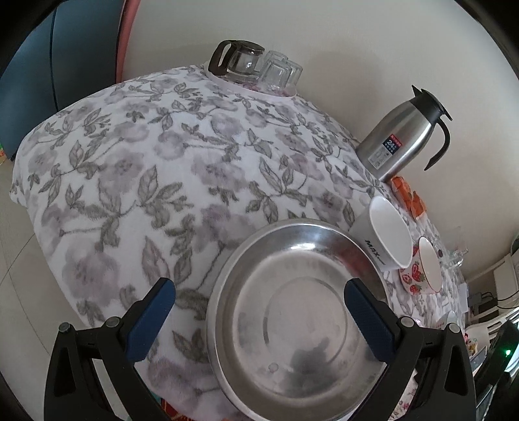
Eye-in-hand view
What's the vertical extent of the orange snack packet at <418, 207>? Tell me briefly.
The orange snack packet at <418, 207> stands 4.2 centimeters high.
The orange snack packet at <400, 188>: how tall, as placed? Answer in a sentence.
In this pose, the height of the orange snack packet at <400, 188> is 4.0 centimeters.
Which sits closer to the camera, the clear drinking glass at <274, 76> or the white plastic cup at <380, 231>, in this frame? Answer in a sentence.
When the clear drinking glass at <274, 76> and the white plastic cup at <380, 231> are compared by distance to the camera, the closer is the white plastic cup.
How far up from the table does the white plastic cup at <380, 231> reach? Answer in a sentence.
As it sits, the white plastic cup at <380, 231> is 6.3 centimeters tall.
